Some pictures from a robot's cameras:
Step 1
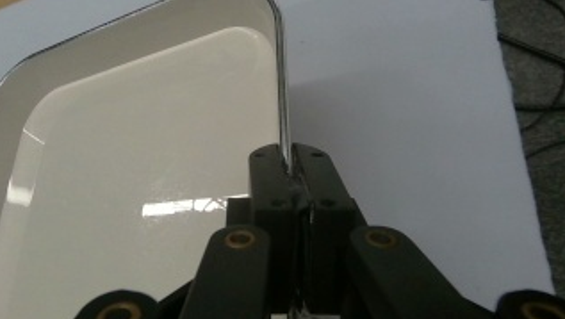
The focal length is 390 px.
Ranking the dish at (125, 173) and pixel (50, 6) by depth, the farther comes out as pixel (50, 6).
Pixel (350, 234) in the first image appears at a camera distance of 7.5 cm.
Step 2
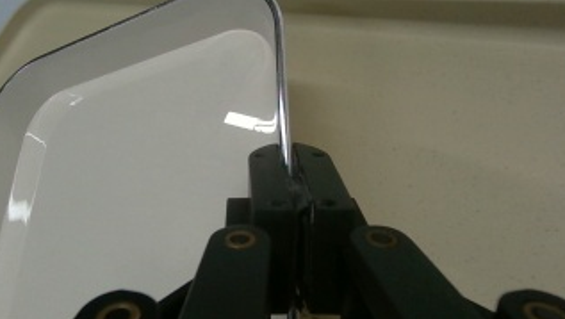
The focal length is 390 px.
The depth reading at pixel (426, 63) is 14.2 cm.
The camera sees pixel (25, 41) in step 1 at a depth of 28.5 cm.
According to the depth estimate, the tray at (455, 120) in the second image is 13.1 cm from the camera.
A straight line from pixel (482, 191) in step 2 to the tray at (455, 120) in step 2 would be 2.5 cm long.
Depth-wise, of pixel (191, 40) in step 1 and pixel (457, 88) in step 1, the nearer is pixel (457, 88) in step 1.
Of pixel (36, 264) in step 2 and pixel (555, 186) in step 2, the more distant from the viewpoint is pixel (36, 264) in step 2.
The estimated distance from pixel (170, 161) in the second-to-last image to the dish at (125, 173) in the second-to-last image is 2.6 cm.
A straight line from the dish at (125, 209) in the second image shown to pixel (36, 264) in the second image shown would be 5.8 cm long.
